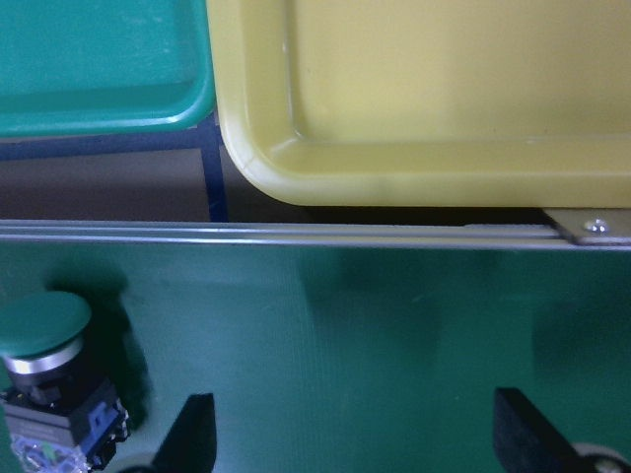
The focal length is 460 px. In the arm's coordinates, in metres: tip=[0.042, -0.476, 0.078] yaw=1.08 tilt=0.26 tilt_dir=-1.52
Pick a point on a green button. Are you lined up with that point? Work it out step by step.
Green button: at (37, 322)
Going straight down, the gripper lands at: (356, 382)
Gap right in the picture ≈ -0.127 m
Gap up in the picture ≈ 0.019 m
Picture right, in the arm's axes = (cos(yaw), sin(yaw)) = (cos(1.08), sin(1.08)) = (0.471, 0.882)
Picture up, in the arm's axes = (-sin(yaw), cos(yaw)) = (-0.882, 0.471)
Move = gap right × picture right + gap up × picture up = -0.127 × (0.471, 0.882) + 0.019 × (-0.882, 0.471) = (-0.077, -0.103) m
New position = tip + move = (0.042, -0.476) + (-0.077, -0.103) = (-0.035, -0.579) m
Length of the move = √((-0.077)² + (-0.103)²) = 0.129 m
Lined up (within 0.02 m)? 0.129 ≥ 0.02, so no
